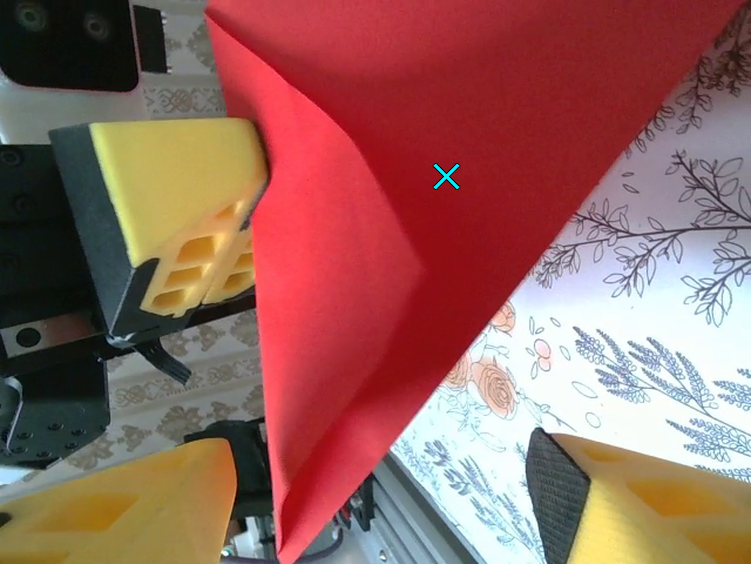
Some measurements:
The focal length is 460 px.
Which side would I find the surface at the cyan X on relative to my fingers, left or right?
Right.
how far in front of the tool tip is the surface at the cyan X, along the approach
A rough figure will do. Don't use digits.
One centimetre.
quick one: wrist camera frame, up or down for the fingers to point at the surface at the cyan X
Up.
